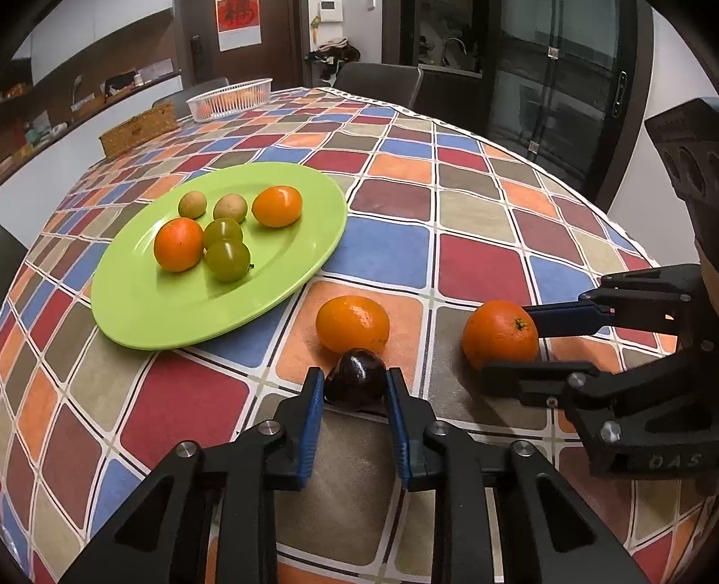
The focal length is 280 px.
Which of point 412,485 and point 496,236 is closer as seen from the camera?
point 412,485

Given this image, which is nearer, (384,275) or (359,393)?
(359,393)

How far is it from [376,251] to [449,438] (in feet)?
0.46

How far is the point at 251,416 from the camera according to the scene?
0.12m

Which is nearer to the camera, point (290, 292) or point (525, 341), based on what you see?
point (525, 341)

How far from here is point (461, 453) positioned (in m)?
0.06

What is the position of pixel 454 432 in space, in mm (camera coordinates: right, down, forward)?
(29, 42, 73)

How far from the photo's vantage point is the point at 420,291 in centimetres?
16.8

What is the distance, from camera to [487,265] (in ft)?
0.61

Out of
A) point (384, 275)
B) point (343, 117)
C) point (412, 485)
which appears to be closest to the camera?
point (412, 485)

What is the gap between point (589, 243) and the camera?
0.22m

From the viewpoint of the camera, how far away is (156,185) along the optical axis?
302 millimetres

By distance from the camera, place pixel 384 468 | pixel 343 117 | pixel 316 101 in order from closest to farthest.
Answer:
pixel 384 468, pixel 343 117, pixel 316 101

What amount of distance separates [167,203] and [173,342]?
0.18 metres

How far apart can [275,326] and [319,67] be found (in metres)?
2.25

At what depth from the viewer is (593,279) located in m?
0.18

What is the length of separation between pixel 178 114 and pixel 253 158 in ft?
2.92

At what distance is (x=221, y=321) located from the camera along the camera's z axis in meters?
0.13

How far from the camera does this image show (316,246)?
16.8cm

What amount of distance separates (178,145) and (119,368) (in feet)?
1.75

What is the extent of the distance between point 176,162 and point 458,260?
0.45 meters

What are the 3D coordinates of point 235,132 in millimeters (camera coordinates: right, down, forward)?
(-234, -309, 439)

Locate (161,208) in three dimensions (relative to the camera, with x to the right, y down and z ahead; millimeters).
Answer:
(-195, -85, 220)
